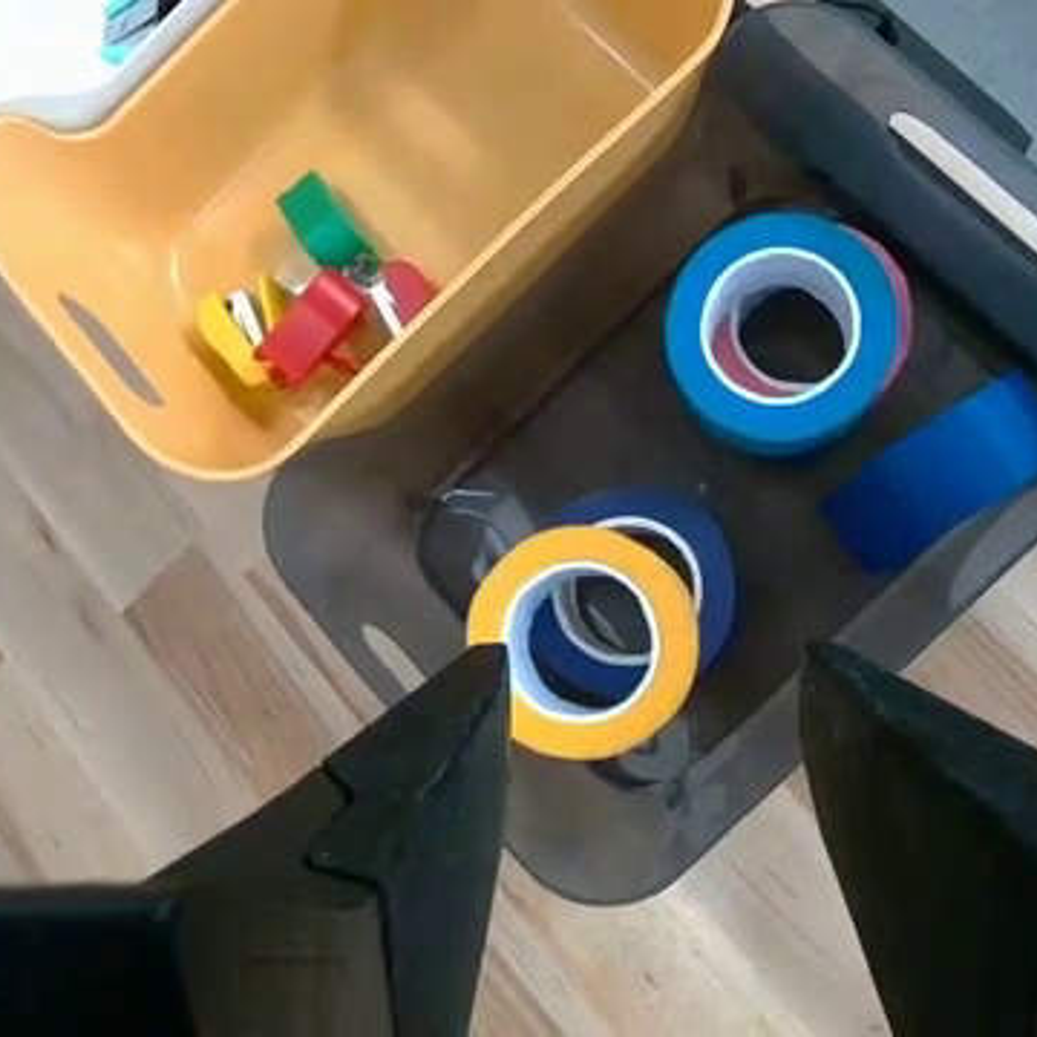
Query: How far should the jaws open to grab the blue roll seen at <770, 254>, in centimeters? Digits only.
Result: 5.9
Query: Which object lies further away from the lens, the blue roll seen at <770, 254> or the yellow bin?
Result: yellow bin
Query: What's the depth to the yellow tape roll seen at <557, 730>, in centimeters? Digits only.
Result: 24.2
